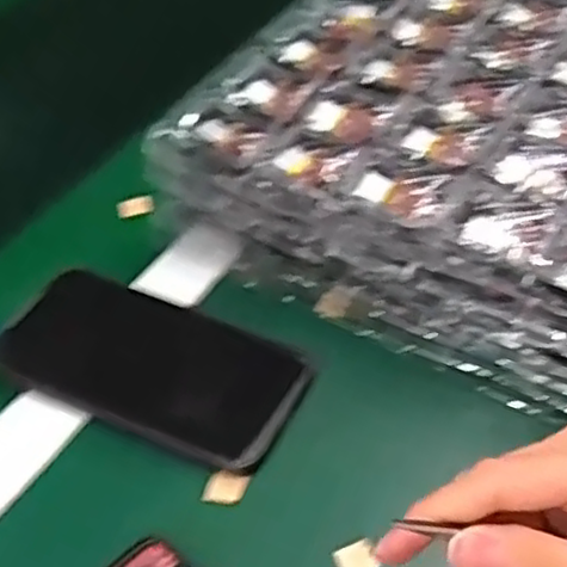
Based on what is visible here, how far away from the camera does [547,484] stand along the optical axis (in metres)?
0.280

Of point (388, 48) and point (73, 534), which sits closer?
point (73, 534)

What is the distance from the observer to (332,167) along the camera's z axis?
0.437 metres

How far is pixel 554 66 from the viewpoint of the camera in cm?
48.1

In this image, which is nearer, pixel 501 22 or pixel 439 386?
pixel 439 386

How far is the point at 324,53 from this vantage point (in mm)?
532

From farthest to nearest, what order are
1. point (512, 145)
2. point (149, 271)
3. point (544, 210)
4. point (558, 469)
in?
point (149, 271), point (512, 145), point (544, 210), point (558, 469)

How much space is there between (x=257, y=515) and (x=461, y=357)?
0.128 metres

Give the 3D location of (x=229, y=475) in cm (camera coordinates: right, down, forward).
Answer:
(-2.5, 9.3, 40.9)

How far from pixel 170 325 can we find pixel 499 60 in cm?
24.9

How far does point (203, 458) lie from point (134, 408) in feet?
0.159

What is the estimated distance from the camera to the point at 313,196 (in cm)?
42.9

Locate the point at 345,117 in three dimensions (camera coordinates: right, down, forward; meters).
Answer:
(0.036, -0.093, 0.472)

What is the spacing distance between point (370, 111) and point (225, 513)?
0.234 meters

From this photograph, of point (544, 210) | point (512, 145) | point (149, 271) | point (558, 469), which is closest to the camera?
point (558, 469)

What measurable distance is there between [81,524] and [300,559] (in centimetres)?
10.3

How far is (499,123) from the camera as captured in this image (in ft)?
1.449

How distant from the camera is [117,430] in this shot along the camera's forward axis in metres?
0.433

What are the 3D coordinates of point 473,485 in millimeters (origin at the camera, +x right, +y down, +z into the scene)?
(67, 71, 287)

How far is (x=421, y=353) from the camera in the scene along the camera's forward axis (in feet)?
1.421

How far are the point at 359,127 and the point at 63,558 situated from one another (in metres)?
0.262

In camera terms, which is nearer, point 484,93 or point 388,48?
point 484,93

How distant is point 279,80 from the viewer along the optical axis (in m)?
0.514
